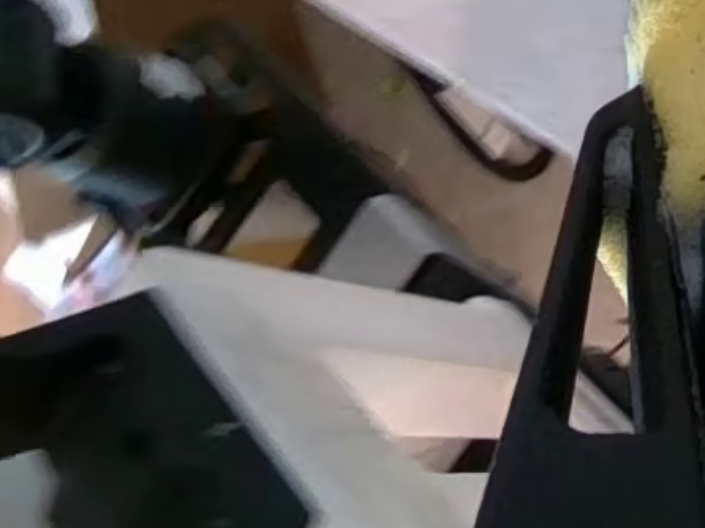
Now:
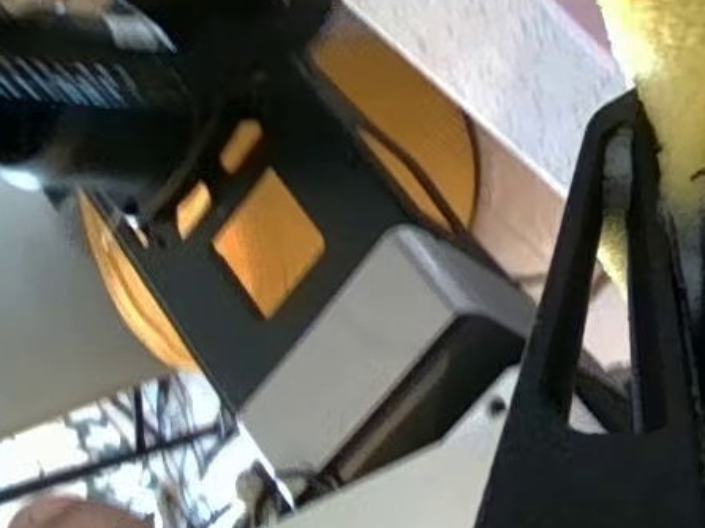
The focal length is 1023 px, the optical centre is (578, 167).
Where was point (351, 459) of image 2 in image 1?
hidden
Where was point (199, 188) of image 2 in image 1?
[214, 200]
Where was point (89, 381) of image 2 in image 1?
out of view
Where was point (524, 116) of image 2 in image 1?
[471, 56]
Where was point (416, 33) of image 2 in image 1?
[390, 16]
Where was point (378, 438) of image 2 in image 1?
hidden
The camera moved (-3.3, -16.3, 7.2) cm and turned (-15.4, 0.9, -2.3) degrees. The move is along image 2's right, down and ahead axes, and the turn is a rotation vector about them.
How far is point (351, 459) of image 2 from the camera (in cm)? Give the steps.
Match in image 1: hidden, so can't triangulate
Depth ~ 47.0 cm
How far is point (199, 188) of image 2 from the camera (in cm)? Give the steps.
Match in image 1: (214, 200)
Lens distortion: small
Corrected for the turn = (214, 200) rotated by (15.4, -0.9, 2.3) degrees = (189, -96)
Disparity in y = -96 - 188 = -284 px
Pixels from centre = -96 - 167 = -263 px
Depth = (focal length * move down - pixels from centre * move ahead) / disparity = (1023 * (-16.3) - (-263) * 7.2) / (-284) = (-16674.9 - (-1893.6)) / (-284) = -14781.3 / (-284) = 52.0 cm
